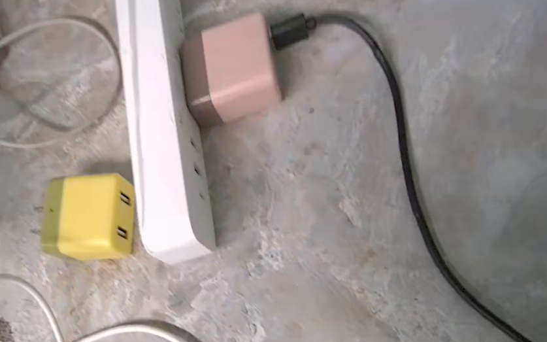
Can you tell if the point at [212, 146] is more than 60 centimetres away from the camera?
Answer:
No.
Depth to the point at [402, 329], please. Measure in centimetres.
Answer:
20.7
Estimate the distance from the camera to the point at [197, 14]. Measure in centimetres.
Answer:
28.5
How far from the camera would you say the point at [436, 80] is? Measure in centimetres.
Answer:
24.5
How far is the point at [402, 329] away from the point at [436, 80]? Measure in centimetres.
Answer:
11.3
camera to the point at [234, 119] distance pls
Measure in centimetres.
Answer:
25.6
